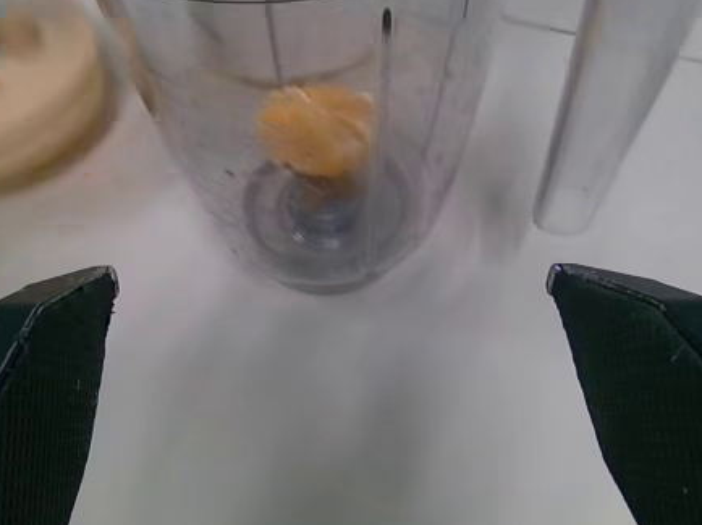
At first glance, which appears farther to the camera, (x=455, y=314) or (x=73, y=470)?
(x=455, y=314)

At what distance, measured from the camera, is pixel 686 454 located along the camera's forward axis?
2.90 inches

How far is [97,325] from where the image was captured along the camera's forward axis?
8.9 cm

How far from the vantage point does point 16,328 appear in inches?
2.64

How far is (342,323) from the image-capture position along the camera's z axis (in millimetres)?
269

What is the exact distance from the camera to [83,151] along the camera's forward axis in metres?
0.33

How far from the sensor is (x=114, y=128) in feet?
1.11

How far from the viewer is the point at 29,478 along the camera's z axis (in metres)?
0.06

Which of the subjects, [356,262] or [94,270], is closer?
[94,270]

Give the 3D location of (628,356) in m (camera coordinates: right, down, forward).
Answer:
(0.035, 0.012, 0.085)

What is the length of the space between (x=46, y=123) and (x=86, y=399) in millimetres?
273

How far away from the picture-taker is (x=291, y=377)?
0.26 metres

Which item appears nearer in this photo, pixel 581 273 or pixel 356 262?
pixel 581 273

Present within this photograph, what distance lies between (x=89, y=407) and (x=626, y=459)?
0.233 feet

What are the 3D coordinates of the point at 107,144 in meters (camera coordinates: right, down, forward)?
(-0.131, -0.064, 0.332)

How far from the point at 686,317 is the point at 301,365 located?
0.20m
